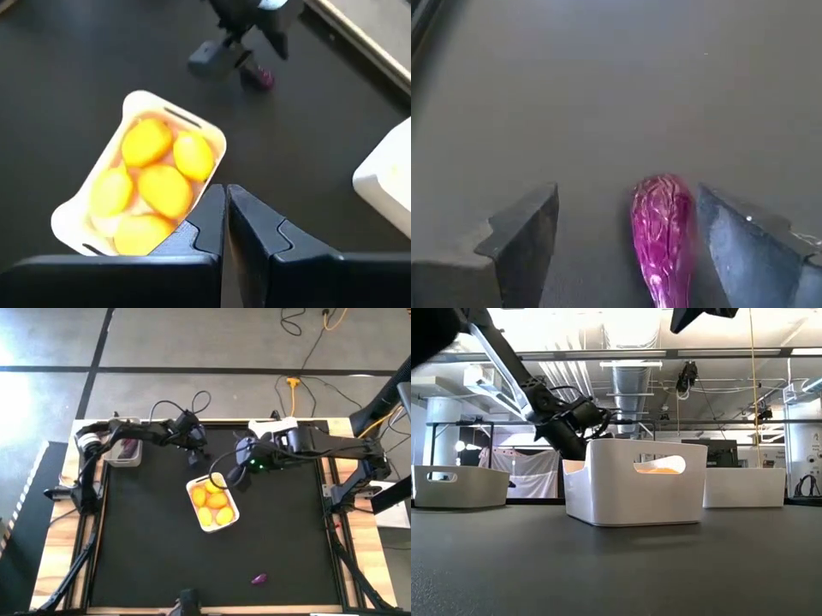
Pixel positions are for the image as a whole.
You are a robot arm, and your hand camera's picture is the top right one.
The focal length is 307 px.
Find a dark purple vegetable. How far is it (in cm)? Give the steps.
Pixel: (660, 237)
Edge pixels: (632, 241), (696, 241)
Span in the image = 696 - 632 = 64 px
Physical span ≈ 2.3 cm
Distance = focal length · physical span / span in the image = 307 · 2.3 / 64 = 11.0 cm
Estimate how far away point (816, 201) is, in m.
0.13
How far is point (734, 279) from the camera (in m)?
0.08
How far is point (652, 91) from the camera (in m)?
0.15
